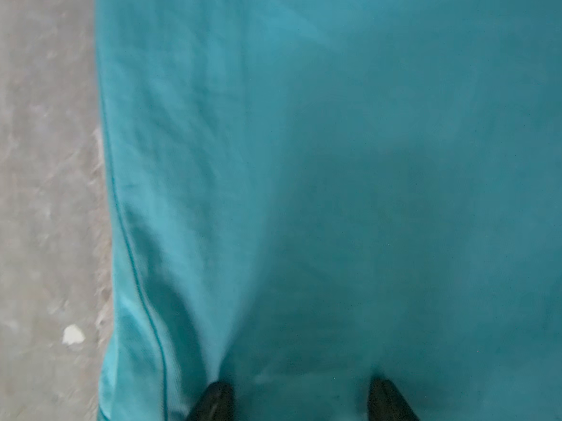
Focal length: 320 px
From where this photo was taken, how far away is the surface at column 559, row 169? roughly 3.4 inches
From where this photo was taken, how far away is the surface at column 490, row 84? roughly 3.4 inches
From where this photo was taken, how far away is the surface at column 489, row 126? roughly 3.4 inches
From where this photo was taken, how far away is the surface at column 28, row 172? roughly 4.7 inches
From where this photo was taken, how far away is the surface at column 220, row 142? roughly 3.6 inches
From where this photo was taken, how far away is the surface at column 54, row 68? roughly 4.6 inches
